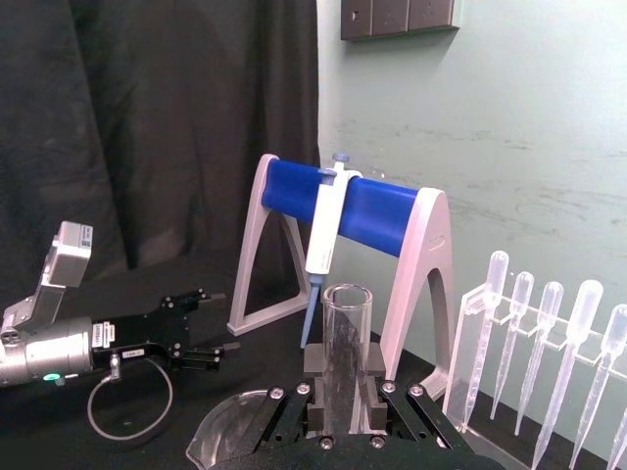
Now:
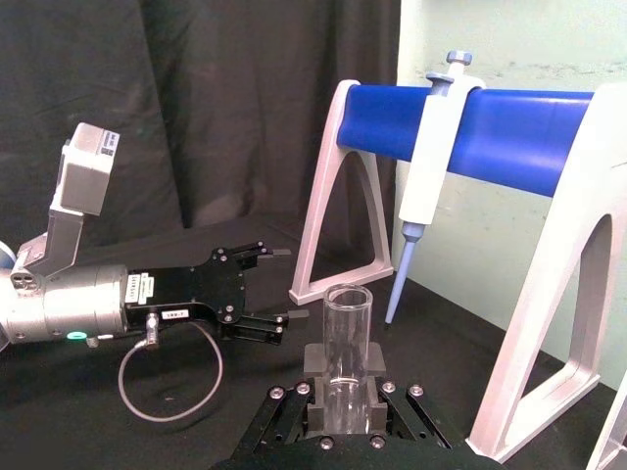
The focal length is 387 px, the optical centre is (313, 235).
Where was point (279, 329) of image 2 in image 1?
[217, 359]
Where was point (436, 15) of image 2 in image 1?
[347, 83]
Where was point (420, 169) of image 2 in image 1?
[317, 236]
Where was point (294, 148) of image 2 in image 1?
[230, 193]
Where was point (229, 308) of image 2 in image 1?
[177, 346]
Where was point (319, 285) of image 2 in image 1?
[253, 317]
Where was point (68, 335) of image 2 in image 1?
[44, 377]
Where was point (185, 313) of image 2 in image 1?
[141, 352]
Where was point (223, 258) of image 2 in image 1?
[171, 305]
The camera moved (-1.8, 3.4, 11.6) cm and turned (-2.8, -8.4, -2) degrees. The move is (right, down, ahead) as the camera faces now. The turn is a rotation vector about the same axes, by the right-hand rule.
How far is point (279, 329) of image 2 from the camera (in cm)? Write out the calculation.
Match in image 1: (217, 359)
Lens distortion: small
Corrected for the turn = (217, 359) rotated by (2.8, 8.4, 2) degrees = (273, 333)
Disparity in x = 273 - 279 = -6 px, too small to triangulate
Depth ≈ 33.2 cm
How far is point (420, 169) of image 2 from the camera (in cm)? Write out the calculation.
Match in image 1: (317, 236)
Lens distortion: small
Corrected for the turn = (317, 236) rotated by (2.8, 8.4, 2) degrees = (375, 218)
Disparity in y = 218 - 169 = 49 px
Pixels from centre = 218 - 235 = -17 px
Depth = (focal length · move down - pixels from centre · move ahead) / disparity = (387 · 3.4 - (-17) · 11.6) / 49 = (1315.8 - (-197.2)) / 49 = 1513 / 49 = 30.9 cm
